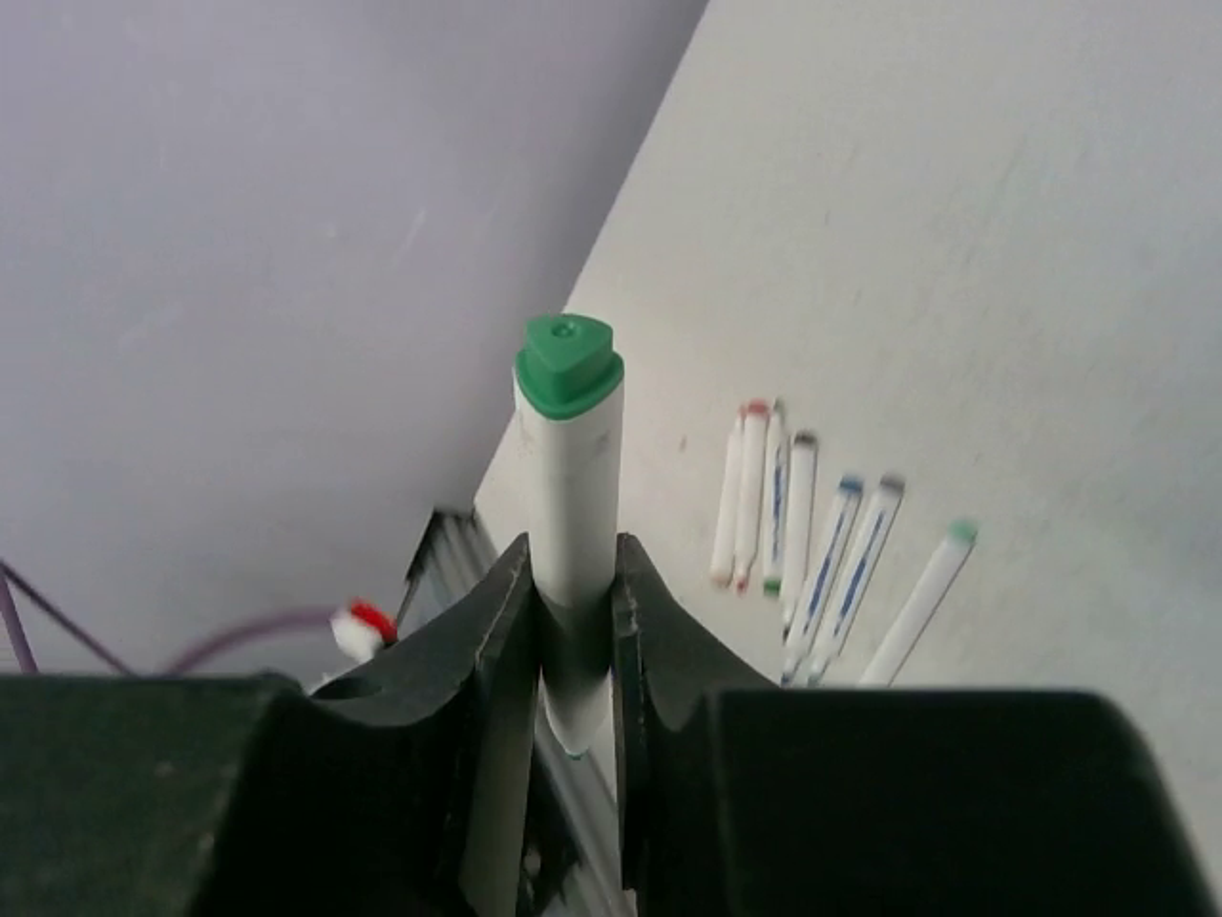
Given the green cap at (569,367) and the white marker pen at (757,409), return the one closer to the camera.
the green cap

